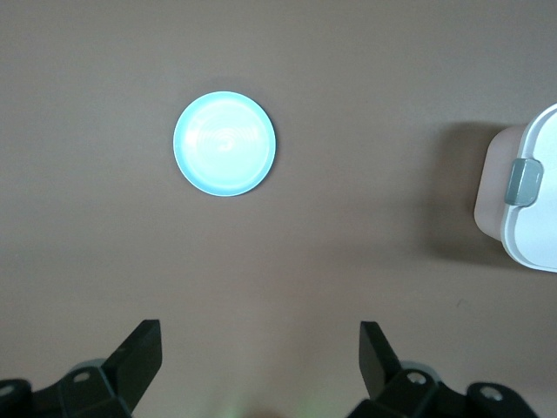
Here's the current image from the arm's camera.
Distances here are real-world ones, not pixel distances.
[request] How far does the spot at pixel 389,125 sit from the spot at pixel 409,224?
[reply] 184 millimeters
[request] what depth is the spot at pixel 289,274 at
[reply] 652 millimeters
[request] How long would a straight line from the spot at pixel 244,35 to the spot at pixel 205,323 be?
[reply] 547 millimeters
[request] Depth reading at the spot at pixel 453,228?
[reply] 625 millimeters
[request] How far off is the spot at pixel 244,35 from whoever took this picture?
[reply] 589 millimeters
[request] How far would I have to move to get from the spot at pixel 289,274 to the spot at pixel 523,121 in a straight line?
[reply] 503 millimeters
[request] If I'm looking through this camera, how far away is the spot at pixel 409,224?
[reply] 628 millimeters
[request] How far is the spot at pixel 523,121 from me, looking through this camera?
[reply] 591 millimeters
